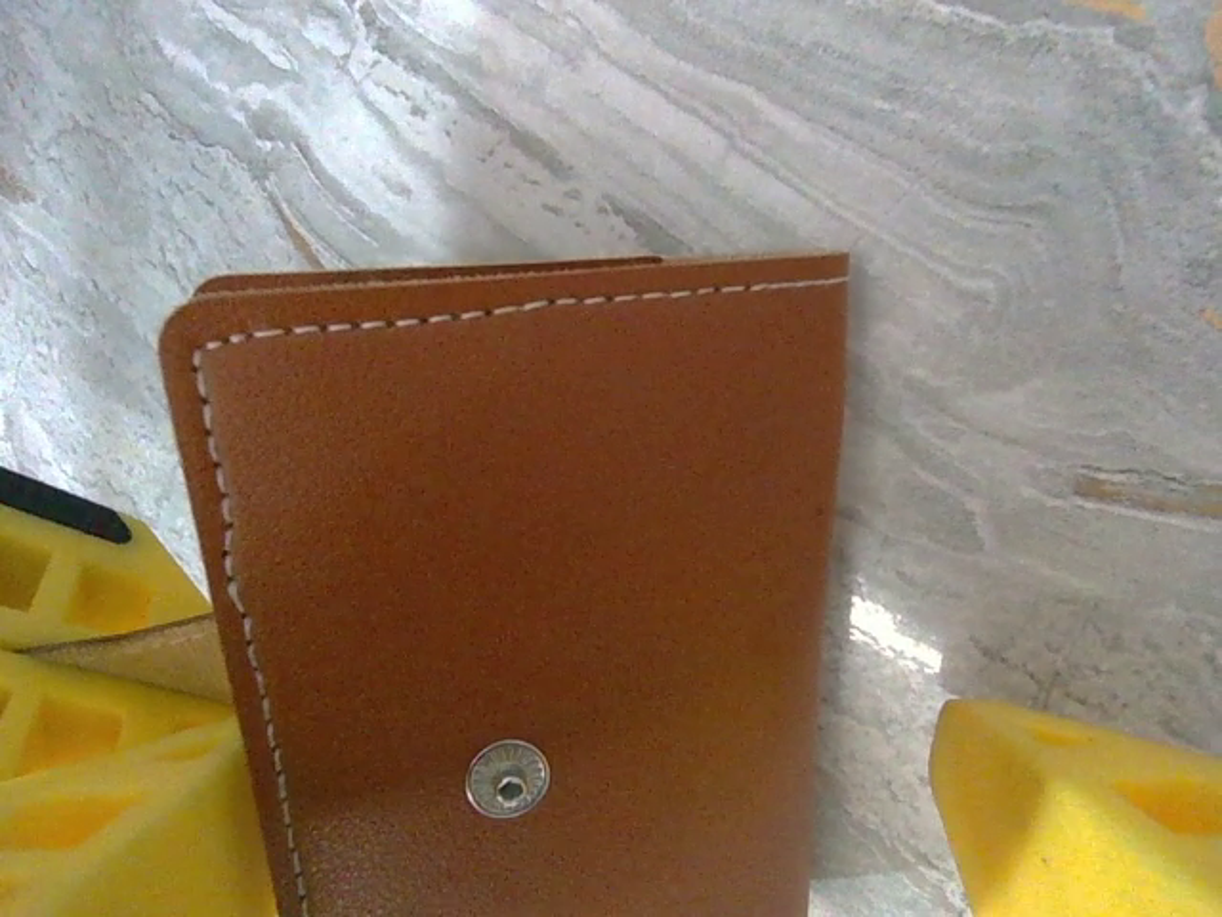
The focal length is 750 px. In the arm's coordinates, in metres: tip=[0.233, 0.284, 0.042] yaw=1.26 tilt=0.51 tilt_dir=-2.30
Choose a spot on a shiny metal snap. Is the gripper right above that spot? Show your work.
Shiny metal snap: at (510, 776)
Where the gripper would land: (622, 741)
Offset right in the picture ≈ -0.007 m
Offset up in the picture ≈ 0.002 m
Picture right, in the arm's axes = (cos(yaw), sin(yaw)) = (cos(1.26), sin(1.26)) = (0.306, 0.952)
Picture up, in the arm's axes = (-sin(yaw), cos(yaw)) = (-0.952, 0.306)
Move = offset right · picture right + offset up · picture up = -0.007 · (0.306, 0.952) + 0.002 · (-0.952, 0.306) = (-0.004, -0.006) m
New position = tip + move = (0.233, 0.284) + (-0.004, -0.006) = (0.229, 0.278) m
Distance to move = √((-0.004)² + (-0.006)²) = 0.007 m
Lined up (within 0.02 m)? 0.007 < 0.02, so yes
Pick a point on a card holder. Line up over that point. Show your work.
Card holder: at (575, 537)
Where the gripper would land: (622, 741)
Offset right in the picture ≈ 0.000 m
Offset up in the picture ≈ 0.030 m
Picture right, in the arm's axes = (cos(yaw), sin(yaw)) = (cos(1.26), sin(1.26)) = (0.306, 0.952)
Picture up, in the arm's axes = (-sin(yaw), cos(yaw)) = (-0.952, 0.306)
Move = offset right · picture right + offset up · picture up = 0.000 · (0.306, 0.952) + 0.030 · (-0.952, 0.306) = (-0.029, 0.009) m
New position = tip + move = (0.233, 0.284) + (-0.029, 0.009) = (0.204, 0.293) m
Distance to move = √((-0.029)² + 0.009²) = 0.030 m
Already lined up (within 0.02 m)? 0.030 ≥ 0.02, so no
